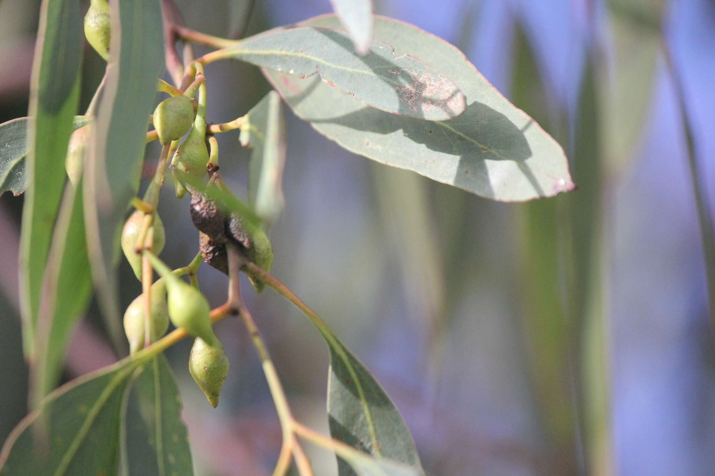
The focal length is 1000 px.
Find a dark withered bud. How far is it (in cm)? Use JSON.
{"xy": [208, 214], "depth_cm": 21.4}
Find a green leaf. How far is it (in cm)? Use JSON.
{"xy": [440, 145], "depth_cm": 23.6}
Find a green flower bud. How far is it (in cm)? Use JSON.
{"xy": [139, 317], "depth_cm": 21.0}
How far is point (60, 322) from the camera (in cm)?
19.7
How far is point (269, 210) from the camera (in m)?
0.166
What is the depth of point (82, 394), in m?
0.220
